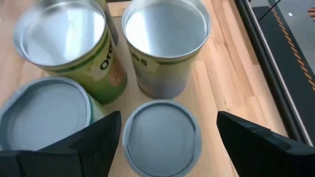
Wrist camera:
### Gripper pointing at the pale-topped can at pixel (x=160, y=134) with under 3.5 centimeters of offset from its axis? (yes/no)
yes

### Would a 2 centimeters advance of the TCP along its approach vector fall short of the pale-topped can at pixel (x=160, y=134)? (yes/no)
no

